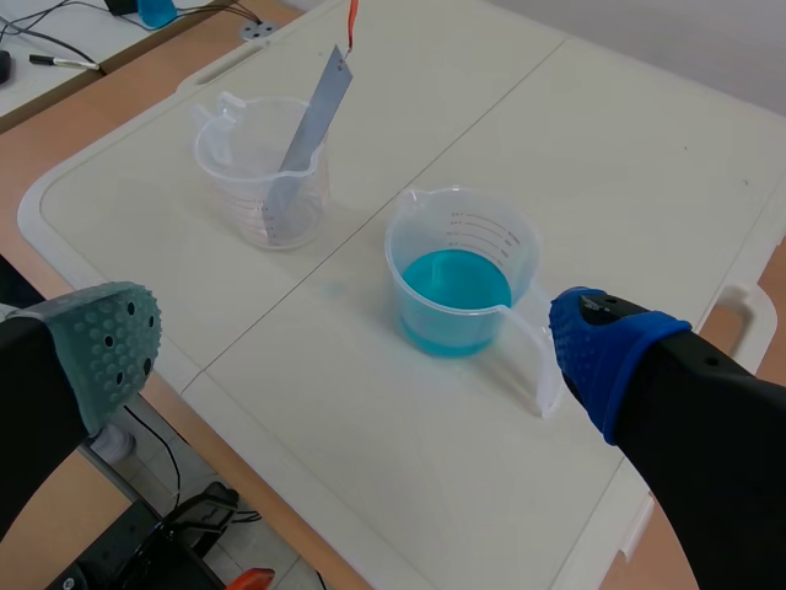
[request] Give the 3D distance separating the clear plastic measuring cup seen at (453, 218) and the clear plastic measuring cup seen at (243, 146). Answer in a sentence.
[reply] The distance is about 176 millimeters.
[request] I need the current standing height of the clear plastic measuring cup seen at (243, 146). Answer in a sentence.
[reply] It's 89 millimeters tall.
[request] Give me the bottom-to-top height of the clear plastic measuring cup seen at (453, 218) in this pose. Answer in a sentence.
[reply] It stands 84 millimeters high.
